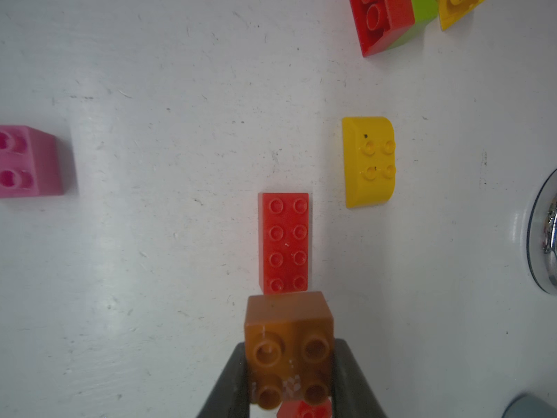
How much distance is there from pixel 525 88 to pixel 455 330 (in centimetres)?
24.3

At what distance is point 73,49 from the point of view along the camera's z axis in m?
0.131

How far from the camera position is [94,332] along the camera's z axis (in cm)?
14.2

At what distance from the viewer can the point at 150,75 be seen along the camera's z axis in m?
0.144

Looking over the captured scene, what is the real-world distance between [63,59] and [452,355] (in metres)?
0.390

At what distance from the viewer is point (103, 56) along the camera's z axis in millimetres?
136

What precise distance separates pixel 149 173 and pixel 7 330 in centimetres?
11.6

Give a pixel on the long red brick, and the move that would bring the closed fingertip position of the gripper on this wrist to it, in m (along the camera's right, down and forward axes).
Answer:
(285, 242), offset (0.003, -0.033, 0.056)

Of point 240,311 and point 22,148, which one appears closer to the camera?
point 22,148

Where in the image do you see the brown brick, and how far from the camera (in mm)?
(288, 326), 79 mm

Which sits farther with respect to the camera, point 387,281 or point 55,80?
point 387,281

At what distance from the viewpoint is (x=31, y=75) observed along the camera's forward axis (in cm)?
12.6

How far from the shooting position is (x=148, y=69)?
0.144 meters

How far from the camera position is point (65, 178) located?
0.436 feet

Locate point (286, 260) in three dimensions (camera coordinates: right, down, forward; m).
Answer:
(0.005, 0.031, 0.149)

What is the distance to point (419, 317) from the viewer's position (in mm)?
227

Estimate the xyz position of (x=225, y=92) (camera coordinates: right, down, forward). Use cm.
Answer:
(-3.6, -7.3, 15.9)

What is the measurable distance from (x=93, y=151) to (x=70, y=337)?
0.109m
